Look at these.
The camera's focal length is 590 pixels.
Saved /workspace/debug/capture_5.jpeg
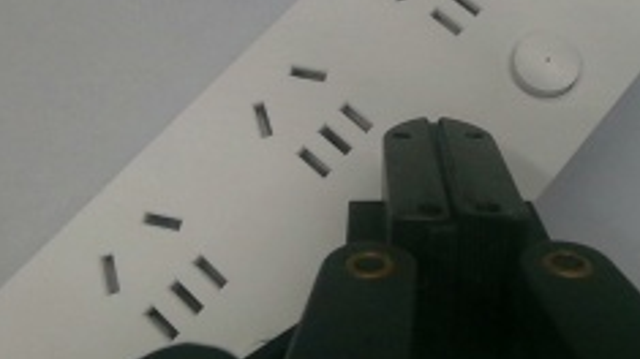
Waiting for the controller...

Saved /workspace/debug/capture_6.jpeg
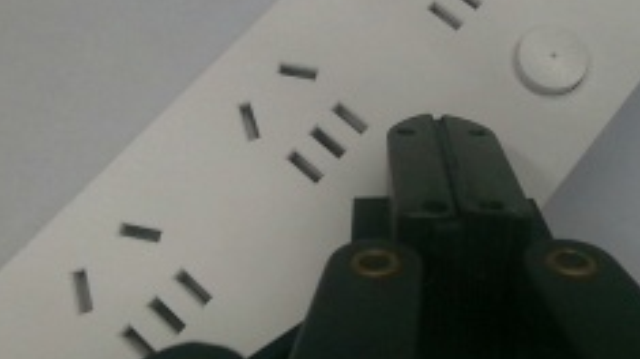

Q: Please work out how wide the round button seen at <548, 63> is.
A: My estimate is 1.4 centimetres.
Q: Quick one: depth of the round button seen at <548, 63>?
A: Roughly 11.6 centimetres.
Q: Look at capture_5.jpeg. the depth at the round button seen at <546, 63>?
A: Somewhere near 12.4 centimetres.
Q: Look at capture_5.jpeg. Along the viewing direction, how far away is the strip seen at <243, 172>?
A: 12.0 centimetres from the camera.
